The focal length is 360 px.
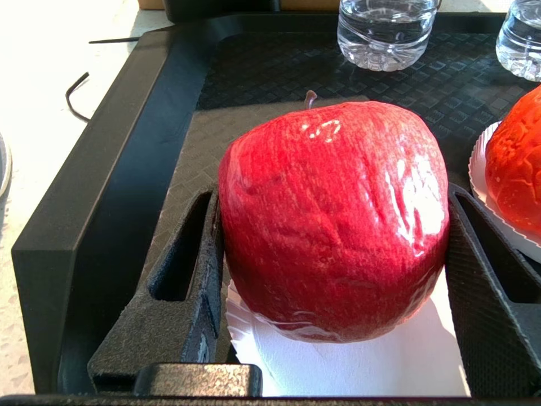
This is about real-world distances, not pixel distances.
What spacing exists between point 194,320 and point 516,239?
14.3cm

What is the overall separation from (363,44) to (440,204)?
0.653 ft

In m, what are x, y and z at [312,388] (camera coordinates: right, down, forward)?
(0.014, 0.064, 0.123)

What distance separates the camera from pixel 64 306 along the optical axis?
0.132 m

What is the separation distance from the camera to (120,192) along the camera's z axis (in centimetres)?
16.6

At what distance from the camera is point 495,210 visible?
0.506 ft

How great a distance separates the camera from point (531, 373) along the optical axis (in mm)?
58

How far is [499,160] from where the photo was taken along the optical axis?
0.152 meters

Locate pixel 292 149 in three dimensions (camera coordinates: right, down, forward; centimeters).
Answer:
(0.5, -1.3, 8.7)

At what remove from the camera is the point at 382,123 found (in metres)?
0.088

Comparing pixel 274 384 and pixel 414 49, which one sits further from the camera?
pixel 414 49

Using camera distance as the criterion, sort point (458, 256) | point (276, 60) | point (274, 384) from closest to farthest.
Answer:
point (458, 256)
point (274, 384)
point (276, 60)

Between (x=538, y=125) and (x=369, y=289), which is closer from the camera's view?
(x=369, y=289)

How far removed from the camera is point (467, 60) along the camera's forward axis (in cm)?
26.2

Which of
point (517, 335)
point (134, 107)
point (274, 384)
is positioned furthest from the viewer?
point (134, 107)

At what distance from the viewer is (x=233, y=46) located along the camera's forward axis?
0.925 ft

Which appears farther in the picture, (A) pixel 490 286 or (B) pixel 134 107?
(B) pixel 134 107

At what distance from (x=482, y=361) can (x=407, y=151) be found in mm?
50

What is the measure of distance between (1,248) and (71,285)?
7.4cm

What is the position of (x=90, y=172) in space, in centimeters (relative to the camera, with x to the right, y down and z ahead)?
(-7.8, -1.3, 16.4)

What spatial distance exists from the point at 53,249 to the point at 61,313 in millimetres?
24

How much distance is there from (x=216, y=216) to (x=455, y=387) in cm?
10.4

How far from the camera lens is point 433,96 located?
0.777 feet
